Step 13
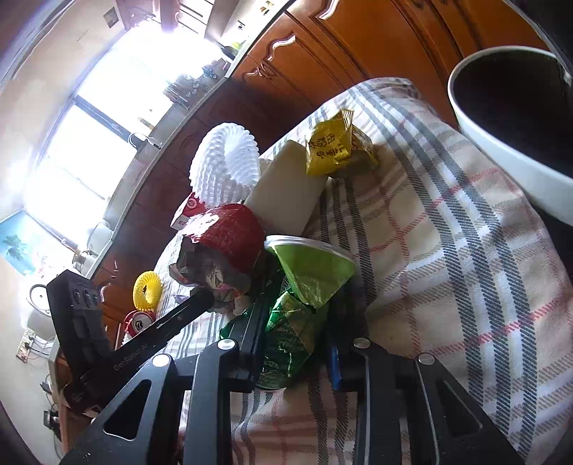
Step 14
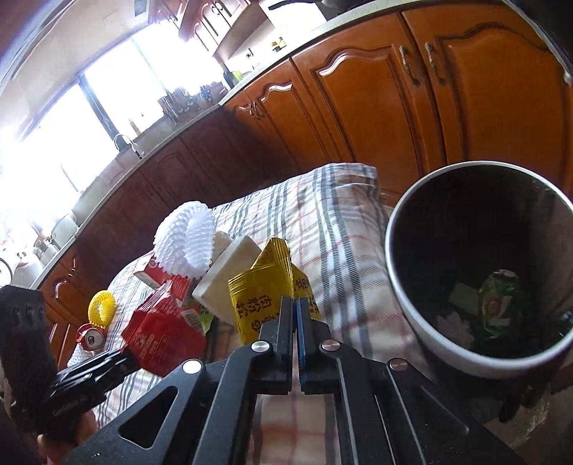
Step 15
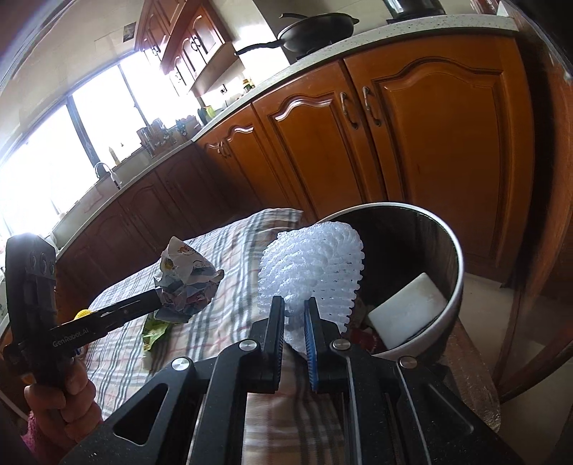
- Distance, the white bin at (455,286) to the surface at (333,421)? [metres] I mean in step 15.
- 0.156 m
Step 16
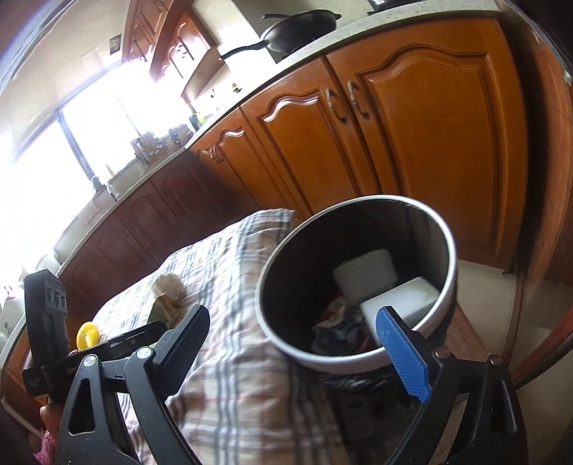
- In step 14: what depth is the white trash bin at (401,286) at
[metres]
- 0.129 m
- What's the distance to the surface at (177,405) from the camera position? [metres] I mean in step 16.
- 0.165 m
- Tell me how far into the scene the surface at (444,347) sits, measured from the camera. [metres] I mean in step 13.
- 0.069 m
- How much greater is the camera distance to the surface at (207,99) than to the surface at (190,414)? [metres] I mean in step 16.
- 1.541 m
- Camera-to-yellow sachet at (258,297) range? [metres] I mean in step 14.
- 0.130 m
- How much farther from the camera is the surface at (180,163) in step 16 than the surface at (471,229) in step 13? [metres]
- 1.336 m
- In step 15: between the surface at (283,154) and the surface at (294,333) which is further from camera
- the surface at (283,154)
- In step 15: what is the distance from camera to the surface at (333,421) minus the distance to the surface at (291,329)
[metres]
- 0.024 m
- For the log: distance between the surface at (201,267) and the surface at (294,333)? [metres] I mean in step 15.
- 0.094 m
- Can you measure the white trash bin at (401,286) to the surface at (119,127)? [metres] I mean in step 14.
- 2.313 m
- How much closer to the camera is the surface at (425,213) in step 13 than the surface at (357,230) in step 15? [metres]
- 0.180 m
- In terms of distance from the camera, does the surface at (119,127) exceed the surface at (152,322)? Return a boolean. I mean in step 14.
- true
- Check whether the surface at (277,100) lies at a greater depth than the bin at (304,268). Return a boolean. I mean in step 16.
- true
